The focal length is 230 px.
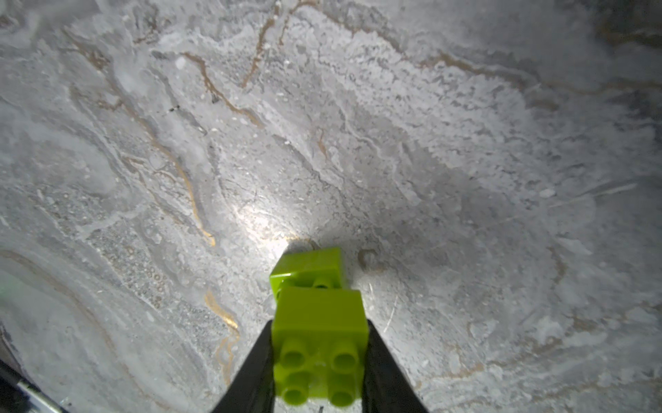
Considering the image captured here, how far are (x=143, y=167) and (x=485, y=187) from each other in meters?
0.160

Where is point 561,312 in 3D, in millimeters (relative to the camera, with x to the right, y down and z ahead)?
(109, 47, 105)

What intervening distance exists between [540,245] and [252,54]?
5.68 inches

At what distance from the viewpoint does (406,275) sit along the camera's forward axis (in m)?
0.111

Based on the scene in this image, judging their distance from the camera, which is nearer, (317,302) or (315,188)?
(317,302)

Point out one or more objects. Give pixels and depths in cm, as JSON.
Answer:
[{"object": "grey marbled table", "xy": [465, 161], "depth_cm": 9.6}, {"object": "lime-green studded plastic cube brick", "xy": [321, 343], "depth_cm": 7.7}]

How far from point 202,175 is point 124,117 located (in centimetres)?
4.5

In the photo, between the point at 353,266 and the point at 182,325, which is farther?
the point at 182,325

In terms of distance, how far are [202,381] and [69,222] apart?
118 mm

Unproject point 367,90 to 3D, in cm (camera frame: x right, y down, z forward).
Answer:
(1.9, -4.3, 9.4)

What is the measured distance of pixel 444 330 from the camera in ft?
0.377

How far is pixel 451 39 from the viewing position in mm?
87

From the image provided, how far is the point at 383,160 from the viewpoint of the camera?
0.100 metres

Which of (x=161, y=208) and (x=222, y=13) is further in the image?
(x=161, y=208)

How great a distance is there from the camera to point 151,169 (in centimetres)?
11.6

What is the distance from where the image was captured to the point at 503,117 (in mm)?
90

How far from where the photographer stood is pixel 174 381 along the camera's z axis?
0.493ft

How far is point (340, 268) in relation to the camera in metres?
0.102
